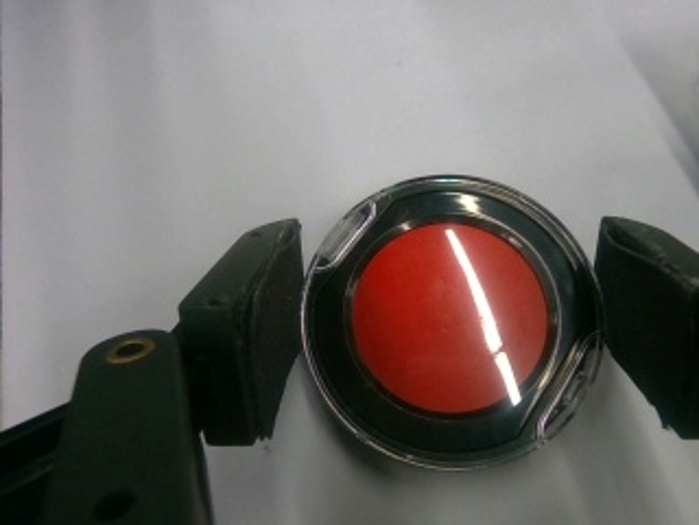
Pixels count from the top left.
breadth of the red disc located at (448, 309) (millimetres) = 36
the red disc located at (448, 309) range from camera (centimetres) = 8.9
